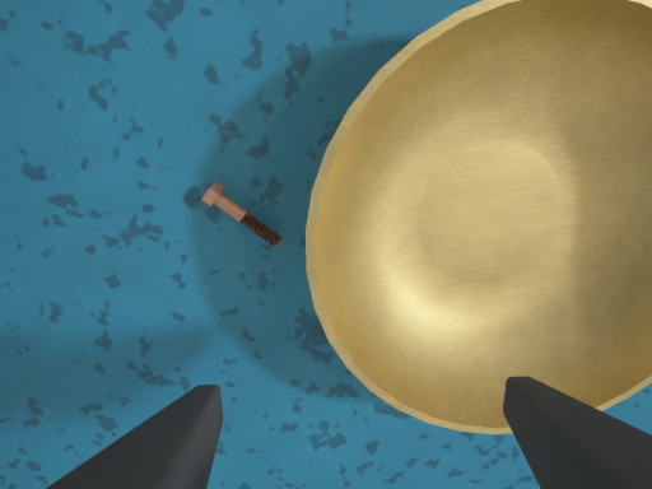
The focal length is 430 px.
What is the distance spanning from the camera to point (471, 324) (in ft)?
0.633

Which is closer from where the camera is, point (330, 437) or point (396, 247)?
point (396, 247)

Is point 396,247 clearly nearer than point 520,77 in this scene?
No

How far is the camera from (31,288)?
0.184 meters

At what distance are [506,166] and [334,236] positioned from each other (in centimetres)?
7.7

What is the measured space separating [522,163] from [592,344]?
8.1 centimetres

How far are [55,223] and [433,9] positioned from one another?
169 millimetres

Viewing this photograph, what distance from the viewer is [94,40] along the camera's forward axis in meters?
0.156

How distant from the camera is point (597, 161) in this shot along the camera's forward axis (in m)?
0.174

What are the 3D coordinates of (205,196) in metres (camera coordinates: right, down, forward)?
(-0.046, -0.018, 0.167)

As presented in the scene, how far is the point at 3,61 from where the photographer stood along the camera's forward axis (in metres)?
0.157

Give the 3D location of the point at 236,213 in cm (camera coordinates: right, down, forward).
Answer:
(-3.5, -1.2, 17.1)

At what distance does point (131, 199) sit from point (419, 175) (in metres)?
0.116

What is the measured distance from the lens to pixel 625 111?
16.0cm

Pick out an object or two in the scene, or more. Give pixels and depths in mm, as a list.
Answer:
- bowl (494, 213): 181 mm
- bolt (238, 213): 171 mm

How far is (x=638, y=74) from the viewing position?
5.86 inches

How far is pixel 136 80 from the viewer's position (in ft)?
0.529
